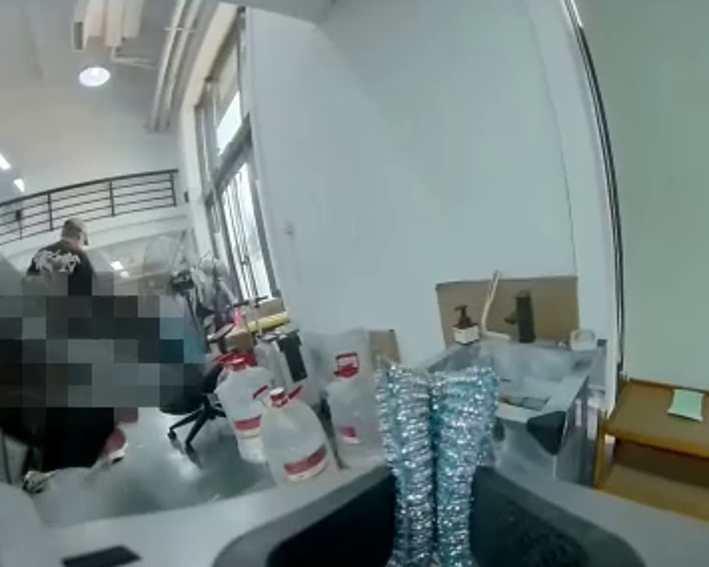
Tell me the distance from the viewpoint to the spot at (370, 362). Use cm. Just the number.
174
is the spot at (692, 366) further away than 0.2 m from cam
yep
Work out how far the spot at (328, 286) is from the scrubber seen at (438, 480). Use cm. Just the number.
199
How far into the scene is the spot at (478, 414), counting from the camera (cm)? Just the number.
9
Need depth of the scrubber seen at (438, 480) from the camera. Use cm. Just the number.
9
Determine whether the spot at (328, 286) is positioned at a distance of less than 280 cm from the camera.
yep
